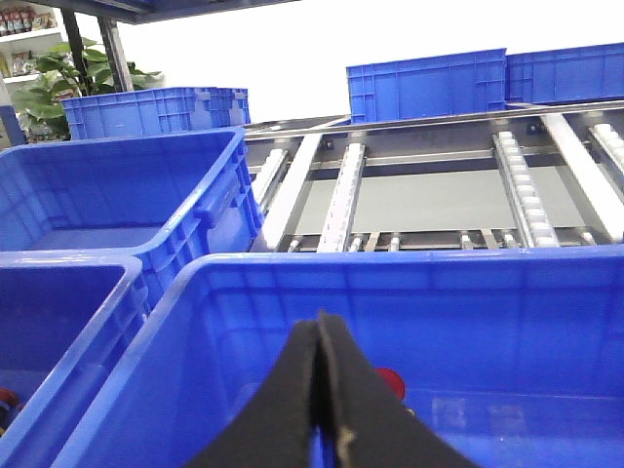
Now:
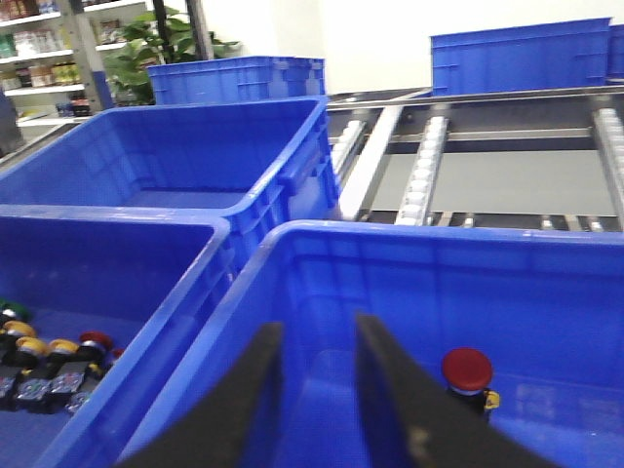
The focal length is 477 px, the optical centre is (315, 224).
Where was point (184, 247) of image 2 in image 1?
[94, 289]
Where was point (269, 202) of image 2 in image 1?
[185, 236]
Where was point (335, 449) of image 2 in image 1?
out of view
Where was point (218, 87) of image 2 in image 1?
[138, 119]
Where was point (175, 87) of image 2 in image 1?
[92, 120]
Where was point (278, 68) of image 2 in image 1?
[200, 99]
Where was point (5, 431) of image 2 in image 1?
out of view
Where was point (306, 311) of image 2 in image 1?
[226, 345]
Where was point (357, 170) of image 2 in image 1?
[279, 197]
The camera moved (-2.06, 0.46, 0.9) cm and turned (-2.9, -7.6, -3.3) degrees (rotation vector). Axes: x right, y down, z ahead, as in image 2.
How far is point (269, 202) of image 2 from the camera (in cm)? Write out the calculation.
Same point in image 1: (185, 236)
Lens distortion: small
With the camera's turn undone = (185, 236) rotated by (2.9, 7.6, 3.3) degrees = (251, 206)
Parallax in x = 251 - 269 = -18 px
Pixels from centre = 251 - 315 = -64 px
Depth = (focal length · move right - pixels from centre · move ahead) / parallax = (477 · (-2.06) - (-64) · 0.9) / (-18) = (-982.62 - (-57.6)) / (-18) = -925.02 / (-18) = 51.4 cm
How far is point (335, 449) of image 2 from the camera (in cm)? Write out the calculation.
Same point in image 1: out of view, so can't triangulate
Depth ≈ 41.1 cm
